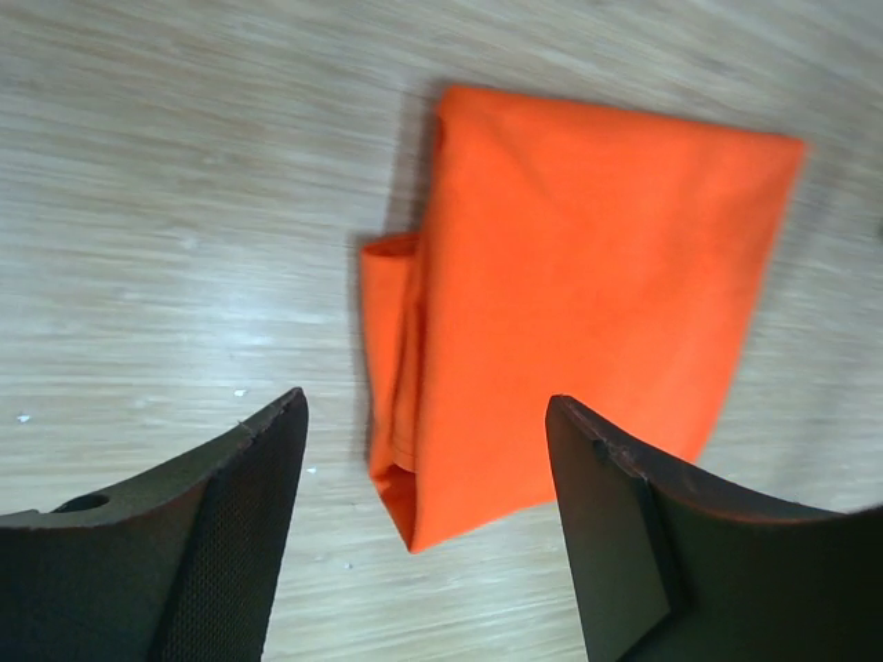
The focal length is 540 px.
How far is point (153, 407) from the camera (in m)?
0.23
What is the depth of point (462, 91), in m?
0.21
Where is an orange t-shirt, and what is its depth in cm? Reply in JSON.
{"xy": [593, 305], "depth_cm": 26.6}
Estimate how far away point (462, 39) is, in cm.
21.7
